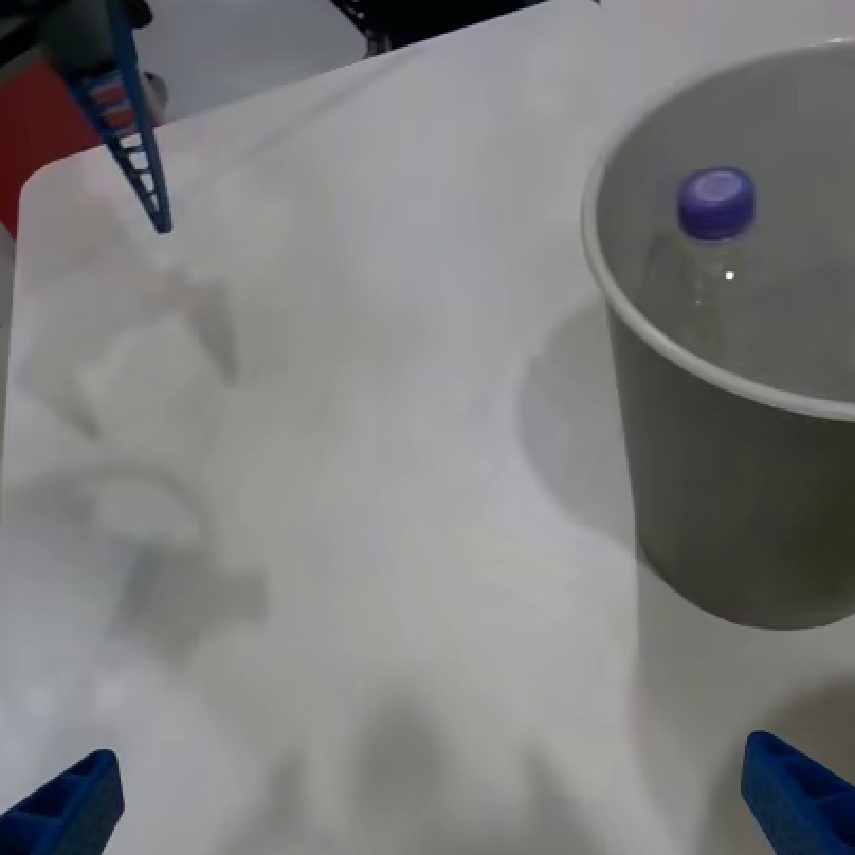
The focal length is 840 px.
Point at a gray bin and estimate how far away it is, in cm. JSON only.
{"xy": [777, 528], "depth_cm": 34.6}
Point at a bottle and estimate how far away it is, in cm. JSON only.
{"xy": [714, 206], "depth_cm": 35.7}
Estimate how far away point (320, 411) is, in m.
0.605
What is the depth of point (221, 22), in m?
2.509
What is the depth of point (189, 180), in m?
0.770
